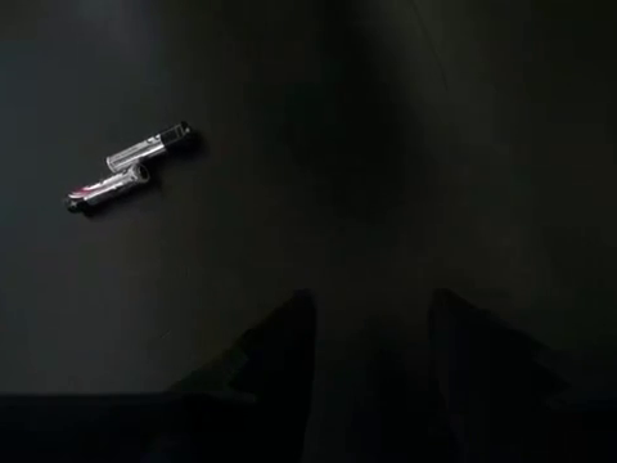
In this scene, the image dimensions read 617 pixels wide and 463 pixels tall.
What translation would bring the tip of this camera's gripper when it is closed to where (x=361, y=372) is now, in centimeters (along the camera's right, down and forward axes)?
(0.4, 3.0, 3.8)

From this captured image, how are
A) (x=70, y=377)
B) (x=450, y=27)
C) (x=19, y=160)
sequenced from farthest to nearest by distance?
(x=19, y=160) → (x=70, y=377) → (x=450, y=27)

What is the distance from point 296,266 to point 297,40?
10.6cm

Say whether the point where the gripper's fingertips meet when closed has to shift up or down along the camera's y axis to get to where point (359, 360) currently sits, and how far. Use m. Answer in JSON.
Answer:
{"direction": "down", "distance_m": 0.026}

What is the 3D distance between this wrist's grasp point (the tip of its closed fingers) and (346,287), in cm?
4.8

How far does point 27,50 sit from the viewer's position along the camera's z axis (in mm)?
261

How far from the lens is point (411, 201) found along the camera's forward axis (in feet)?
0.511

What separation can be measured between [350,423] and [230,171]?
0.375ft

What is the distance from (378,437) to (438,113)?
0.121 meters

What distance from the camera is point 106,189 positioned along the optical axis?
0.200 metres

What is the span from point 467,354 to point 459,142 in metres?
0.101

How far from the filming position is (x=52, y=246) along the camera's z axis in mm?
213

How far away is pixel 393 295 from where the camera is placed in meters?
0.149

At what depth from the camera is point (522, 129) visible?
0.148 metres

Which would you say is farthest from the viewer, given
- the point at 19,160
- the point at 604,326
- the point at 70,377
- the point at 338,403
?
the point at 19,160

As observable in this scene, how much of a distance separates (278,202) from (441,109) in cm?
7.5

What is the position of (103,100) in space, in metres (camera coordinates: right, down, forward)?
(-0.109, -0.070, 0.226)

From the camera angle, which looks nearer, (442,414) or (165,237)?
(442,414)

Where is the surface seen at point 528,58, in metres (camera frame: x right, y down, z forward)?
(0.084, -0.066, 0.154)

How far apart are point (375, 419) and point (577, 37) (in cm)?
15.7

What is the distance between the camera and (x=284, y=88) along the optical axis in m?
0.189

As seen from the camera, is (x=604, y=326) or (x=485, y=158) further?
(x=485, y=158)

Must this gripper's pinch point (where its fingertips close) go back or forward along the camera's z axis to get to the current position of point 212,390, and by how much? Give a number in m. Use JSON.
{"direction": "back", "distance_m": 0.049}

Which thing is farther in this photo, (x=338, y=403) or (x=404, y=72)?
(x=404, y=72)

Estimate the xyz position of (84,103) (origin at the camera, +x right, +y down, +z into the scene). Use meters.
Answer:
(-0.122, -0.069, 0.231)

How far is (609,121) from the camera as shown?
139 mm

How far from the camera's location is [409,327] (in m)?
0.145
